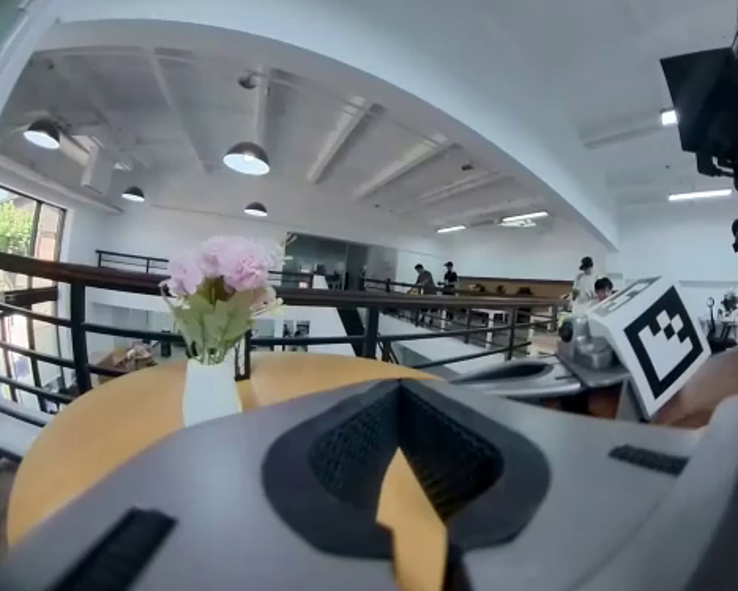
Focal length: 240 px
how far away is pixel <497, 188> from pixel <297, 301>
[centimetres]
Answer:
~482.8 centimetres
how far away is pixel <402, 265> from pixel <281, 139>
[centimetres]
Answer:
~389.0 centimetres
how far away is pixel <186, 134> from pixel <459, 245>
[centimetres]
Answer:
~647.5 centimetres
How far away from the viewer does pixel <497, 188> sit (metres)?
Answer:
~4.124 metres
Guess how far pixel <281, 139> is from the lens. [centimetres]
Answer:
~374.7 centimetres
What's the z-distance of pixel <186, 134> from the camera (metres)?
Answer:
~3.086 metres
